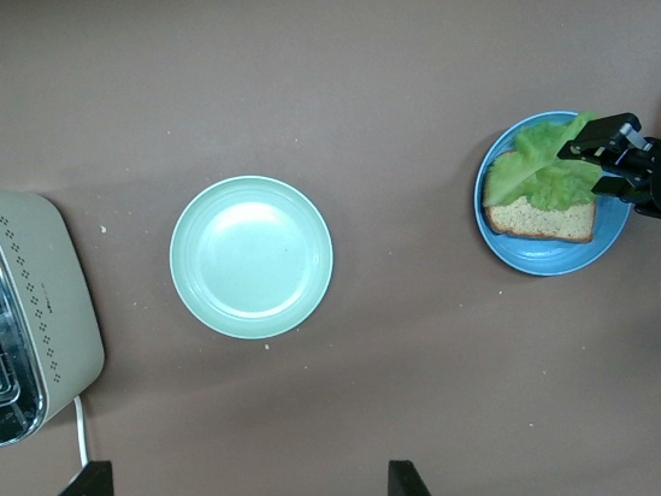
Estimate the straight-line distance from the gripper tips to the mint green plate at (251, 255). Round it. About 17 inches straight-line.
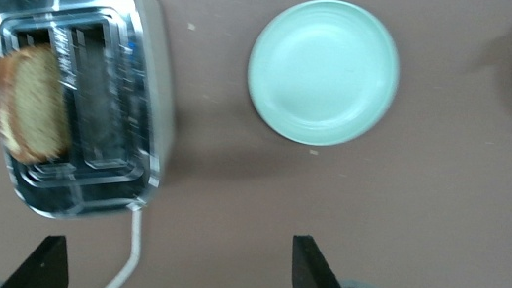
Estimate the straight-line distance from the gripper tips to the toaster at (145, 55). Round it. About 9 inches straight-line.
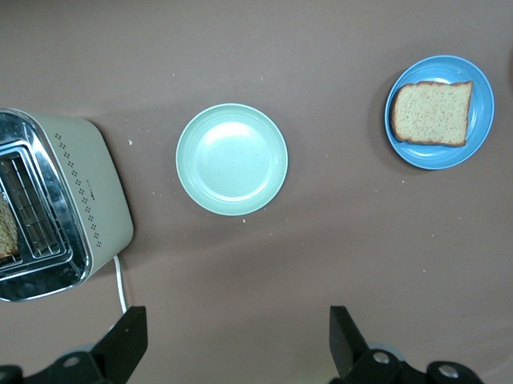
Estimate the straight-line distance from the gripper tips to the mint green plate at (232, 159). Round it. About 17 inches straight-line.
